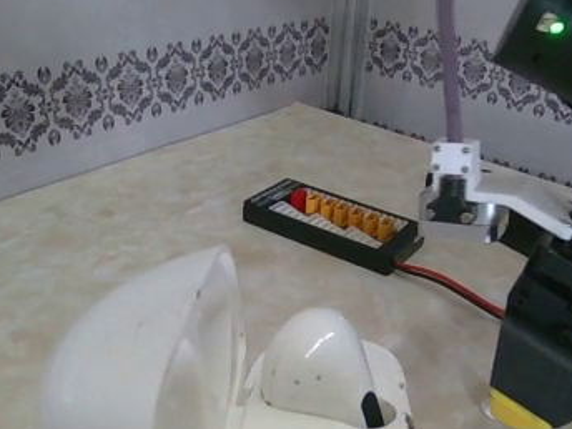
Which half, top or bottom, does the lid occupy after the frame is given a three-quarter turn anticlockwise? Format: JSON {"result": "top"}
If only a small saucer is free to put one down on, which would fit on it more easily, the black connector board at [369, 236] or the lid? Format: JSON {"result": "the lid"}
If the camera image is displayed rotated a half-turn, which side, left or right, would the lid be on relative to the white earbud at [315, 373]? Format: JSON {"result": "right"}
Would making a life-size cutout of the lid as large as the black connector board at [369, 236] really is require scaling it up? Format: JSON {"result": "yes"}
